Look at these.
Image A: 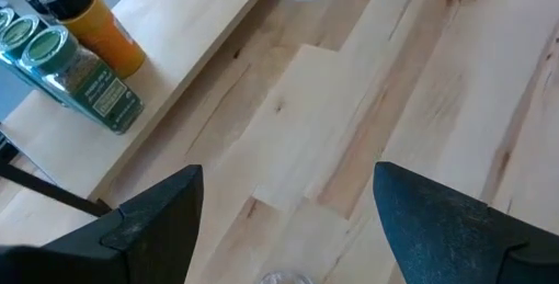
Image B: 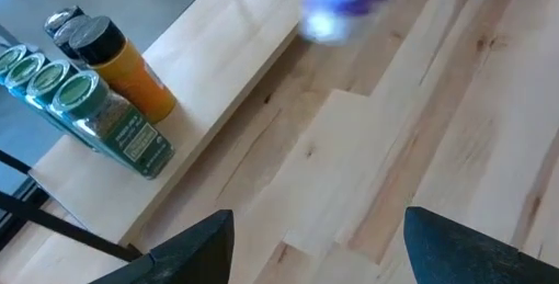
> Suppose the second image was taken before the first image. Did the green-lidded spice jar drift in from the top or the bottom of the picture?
The bottom.
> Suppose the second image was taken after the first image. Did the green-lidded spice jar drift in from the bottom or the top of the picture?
The top.
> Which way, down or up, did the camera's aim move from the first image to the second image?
Up.
